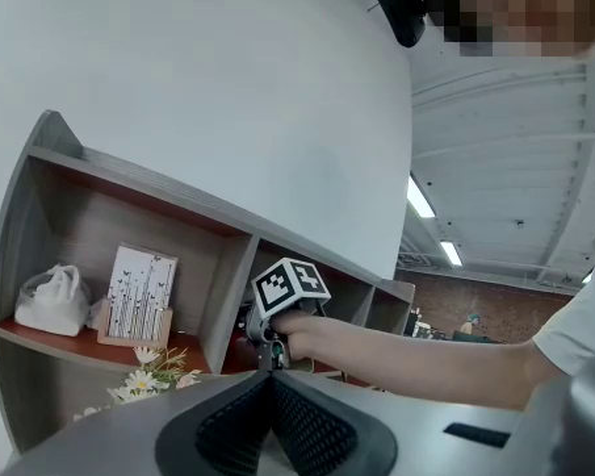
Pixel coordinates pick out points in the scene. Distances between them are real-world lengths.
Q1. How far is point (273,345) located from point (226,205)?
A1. ~258 mm

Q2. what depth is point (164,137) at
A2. Point (164,137) sits about 306 mm away.

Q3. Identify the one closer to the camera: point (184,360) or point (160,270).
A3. Going with point (184,360).

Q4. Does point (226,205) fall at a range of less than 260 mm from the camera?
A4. No

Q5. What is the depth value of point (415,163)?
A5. Roughly 2324 mm.

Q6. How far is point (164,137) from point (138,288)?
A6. Around 271 mm, point to point.

